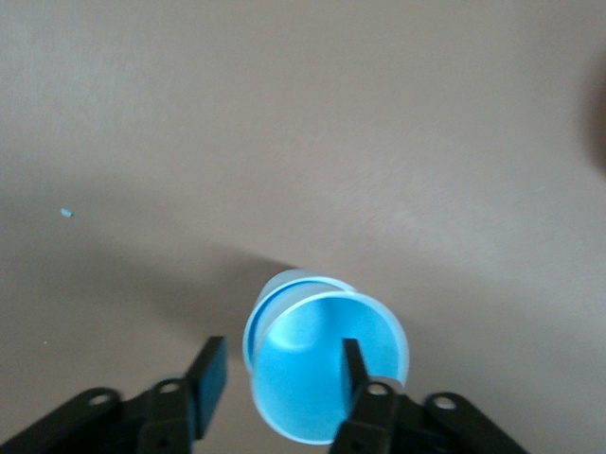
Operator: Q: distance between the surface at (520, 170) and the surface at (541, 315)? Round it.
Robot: around 13 cm
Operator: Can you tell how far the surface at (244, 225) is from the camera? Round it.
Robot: around 27 cm
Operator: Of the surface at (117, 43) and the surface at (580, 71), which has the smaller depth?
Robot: the surface at (117, 43)
